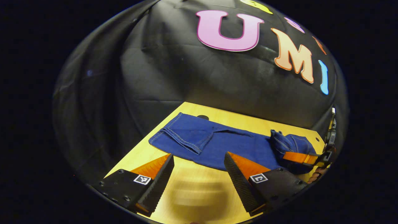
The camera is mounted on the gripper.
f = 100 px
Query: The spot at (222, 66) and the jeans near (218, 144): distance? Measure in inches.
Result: About 14.6 in.
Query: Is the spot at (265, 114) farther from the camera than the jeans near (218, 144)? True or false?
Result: True.
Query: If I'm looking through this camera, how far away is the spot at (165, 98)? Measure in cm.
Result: About 52.4 cm.
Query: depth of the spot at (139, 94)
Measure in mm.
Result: About 494 mm.
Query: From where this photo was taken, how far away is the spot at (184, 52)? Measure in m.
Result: About 0.402 m.
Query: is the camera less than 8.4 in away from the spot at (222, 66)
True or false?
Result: False.
